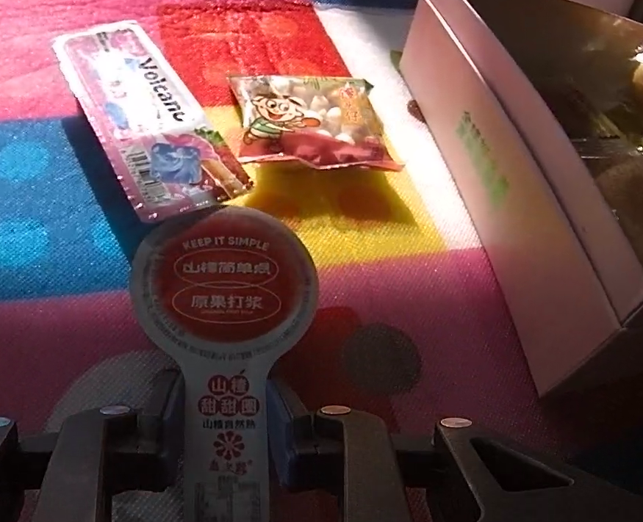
- What's the distance to the point at x=356, y=262 from the camera position?
- 0.212 metres
- What distance separates the point at x=356, y=262 from the point at x=78, y=87?
- 0.135 metres
- whats closer to the camera the point at x=575, y=104 or the point at x=17, y=227
- the point at x=17, y=227
- how far away is the point at x=78, y=87 from the camera in this shot
- 0.206 metres
